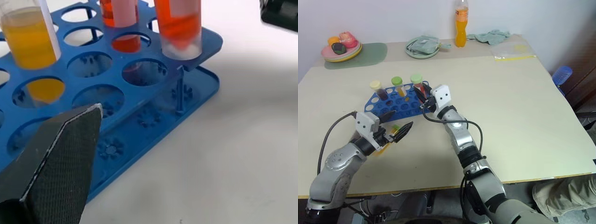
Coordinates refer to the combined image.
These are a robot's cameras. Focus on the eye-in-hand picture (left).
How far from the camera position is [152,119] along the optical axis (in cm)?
20.0

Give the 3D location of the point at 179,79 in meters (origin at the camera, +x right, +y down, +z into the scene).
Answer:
(0.020, -0.021, 0.183)

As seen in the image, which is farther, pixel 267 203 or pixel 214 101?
pixel 214 101

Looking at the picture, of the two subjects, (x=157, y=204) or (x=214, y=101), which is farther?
(x=214, y=101)

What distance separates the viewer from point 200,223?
0.488 ft

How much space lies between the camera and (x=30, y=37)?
0.556 feet

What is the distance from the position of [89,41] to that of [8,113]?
0.093m

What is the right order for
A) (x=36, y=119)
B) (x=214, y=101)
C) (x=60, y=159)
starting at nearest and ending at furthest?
1. (x=60, y=159)
2. (x=36, y=119)
3. (x=214, y=101)

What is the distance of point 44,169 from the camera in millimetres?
65

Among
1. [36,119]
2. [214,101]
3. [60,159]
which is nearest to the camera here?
[60,159]

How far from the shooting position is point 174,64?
17.9 cm

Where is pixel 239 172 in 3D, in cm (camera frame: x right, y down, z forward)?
(5.3, 3.5, 16.8)

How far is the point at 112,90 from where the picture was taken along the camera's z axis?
0.180 meters

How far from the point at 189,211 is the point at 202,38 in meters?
0.113

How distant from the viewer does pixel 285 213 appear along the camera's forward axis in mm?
147

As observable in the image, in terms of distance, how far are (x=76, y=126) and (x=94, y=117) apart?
14 mm

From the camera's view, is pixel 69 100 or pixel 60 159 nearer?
pixel 60 159

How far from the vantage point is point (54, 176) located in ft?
0.227

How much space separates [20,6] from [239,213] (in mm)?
159

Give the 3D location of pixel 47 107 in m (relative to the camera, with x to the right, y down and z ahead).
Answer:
(-0.053, -0.003, 0.157)

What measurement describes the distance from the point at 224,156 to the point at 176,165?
30 mm

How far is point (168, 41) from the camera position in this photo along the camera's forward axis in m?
0.177

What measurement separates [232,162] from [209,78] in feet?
0.262
